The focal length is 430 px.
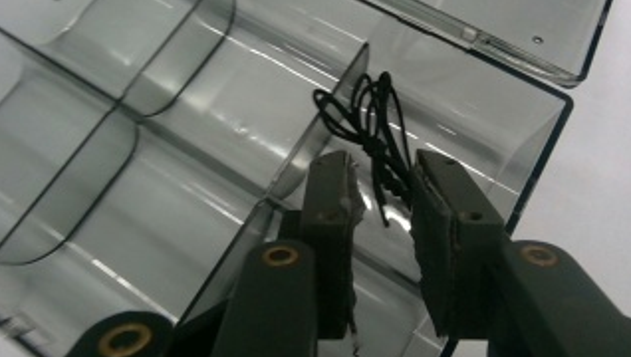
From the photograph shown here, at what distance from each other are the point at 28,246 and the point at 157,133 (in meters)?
0.058

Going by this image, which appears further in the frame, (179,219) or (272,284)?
(179,219)

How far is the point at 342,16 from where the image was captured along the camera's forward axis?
6.57 inches

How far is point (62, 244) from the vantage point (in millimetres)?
155

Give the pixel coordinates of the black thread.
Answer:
(370,123)

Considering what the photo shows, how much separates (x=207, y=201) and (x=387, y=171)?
2.71 inches

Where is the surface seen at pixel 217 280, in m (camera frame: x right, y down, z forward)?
(-0.025, 0.027, 0.115)

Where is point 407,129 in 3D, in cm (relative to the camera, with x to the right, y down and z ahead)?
(3.3, -1.7, 15.2)

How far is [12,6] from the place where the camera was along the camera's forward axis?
0.599 ft

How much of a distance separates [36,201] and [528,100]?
0.563 ft

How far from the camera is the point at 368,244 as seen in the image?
0.141 meters

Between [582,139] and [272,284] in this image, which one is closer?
[272,284]

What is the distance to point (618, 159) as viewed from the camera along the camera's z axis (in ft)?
0.475

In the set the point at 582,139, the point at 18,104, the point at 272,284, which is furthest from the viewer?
the point at 18,104

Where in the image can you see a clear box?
(104,183)

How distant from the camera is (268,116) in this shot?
6.26 inches

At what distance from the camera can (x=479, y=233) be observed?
0.241 feet

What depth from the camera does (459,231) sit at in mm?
74

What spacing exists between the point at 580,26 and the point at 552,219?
76 millimetres
